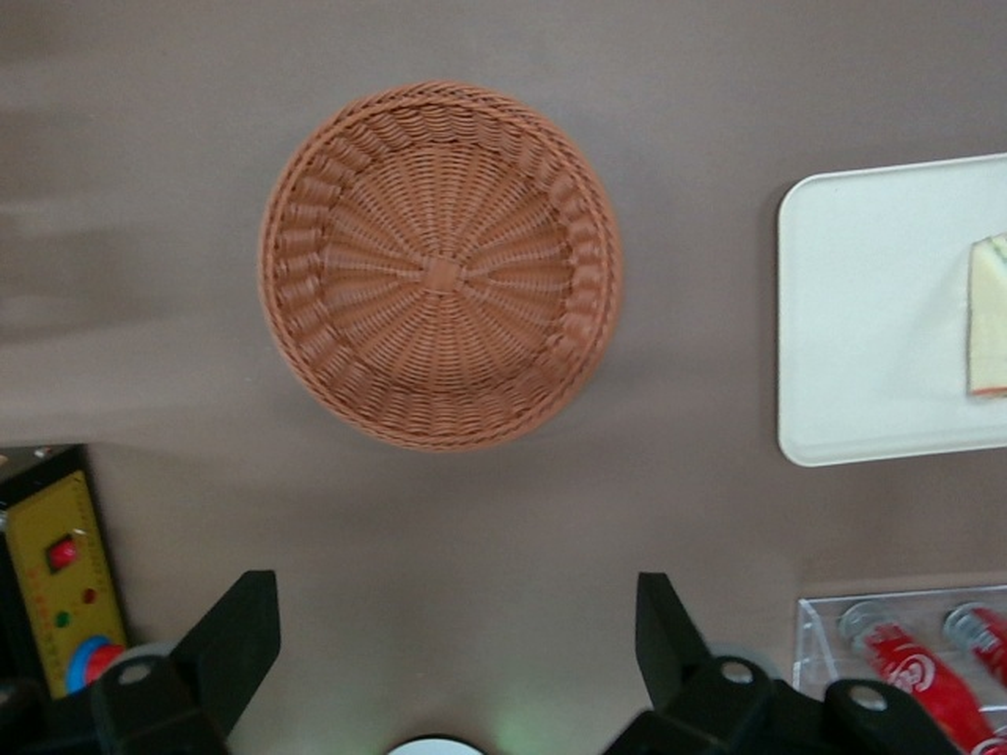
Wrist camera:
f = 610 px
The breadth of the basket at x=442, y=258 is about 29cm.
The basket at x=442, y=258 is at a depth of 53cm.
